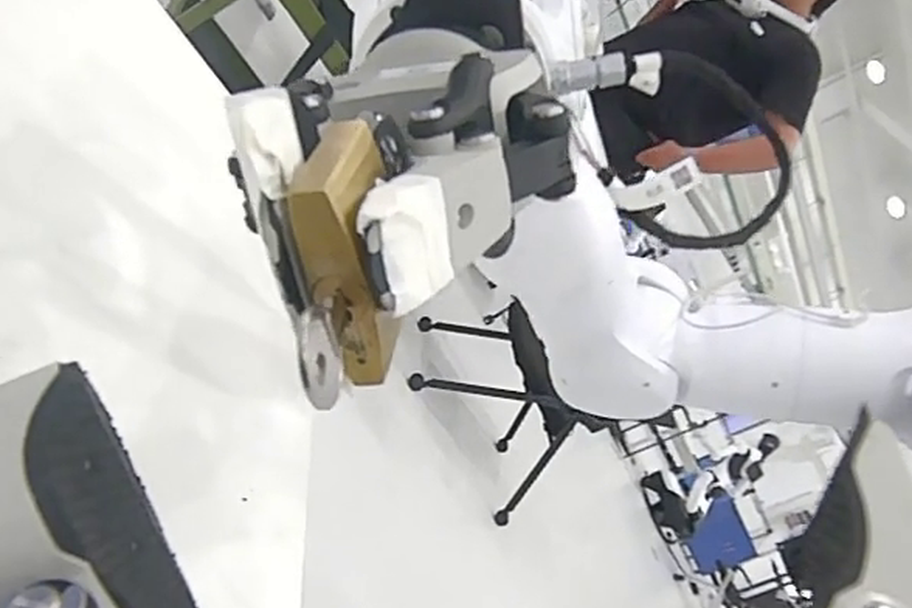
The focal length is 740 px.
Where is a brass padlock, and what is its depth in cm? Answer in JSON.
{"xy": [332, 202], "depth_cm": 12.9}
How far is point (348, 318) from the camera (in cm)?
14.4
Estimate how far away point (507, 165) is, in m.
0.170
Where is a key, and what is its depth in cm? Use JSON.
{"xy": [318, 365], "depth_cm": 14.3}
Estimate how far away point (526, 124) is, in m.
0.181
